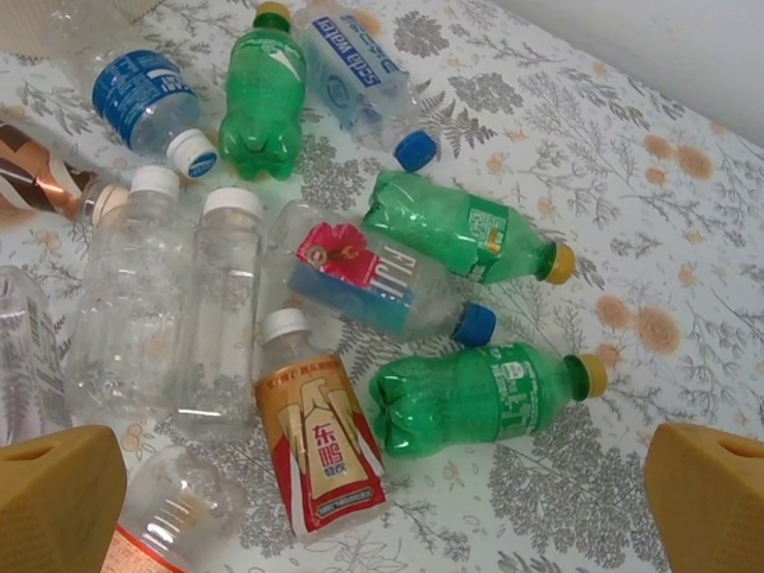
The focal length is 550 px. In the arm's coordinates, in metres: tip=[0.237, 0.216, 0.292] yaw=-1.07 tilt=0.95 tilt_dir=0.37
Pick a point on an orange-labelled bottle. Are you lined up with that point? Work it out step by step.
Orange-labelled bottle: at (318, 444)
Where the gripper would land if it went straight down: (305, 512)
Offset right in the image ≈ 0.005 m
Offset up in the image ≈ 0.035 m
Image right, in the arm's axes = (cos(yaw), sin(yaw)) = (cos(-1.07), sin(-1.07)) = (0.480, -0.877)
Image up, in the arm's axes = (-sin(yaw), cos(yaw)) = (0.877, 0.480)
Move = offset right × image right + offset up × image up = 0.005 × (0.480, -0.877) + 0.035 × (0.877, 0.480) = (0.033, 0.012) m
Goal = tip + move = (0.237, 0.216) + (0.033, 0.012) = (0.270, 0.228) m
Distance to move = √(0.033² + 0.012²) = 0.035 m
Lined up (within 0.02 m)? 0.035 ≥ 0.02, so no
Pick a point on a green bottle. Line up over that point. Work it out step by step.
Green bottle: at (478, 402)
Where the gripper would land if it went straight down: (305, 512)
Offset right in the image ≈ 0.101 m
Offset up in the image ≈ 0.062 m
Image right, in the arm's axes = (cos(yaw), sin(yaw)) = (cos(-1.07), sin(-1.07)) = (0.480, -0.877)
Image up, in the arm's axes = (-sin(yaw), cos(yaw)) = (0.877, 0.480)
Move = offset right × image right + offset up × image up = 0.101 × (0.480, -0.877) + 0.062 × (0.877, 0.480) = (0.103, -0.059) m
Goal = tip + move = (0.237, 0.216) + (0.103, -0.059) = (0.340, 0.157) m
Distance to move = √(0.103² + (-0.059)²) = 0.119 m
Lined up already (within 0.02 m)? 0.119 ≥ 0.02, so no
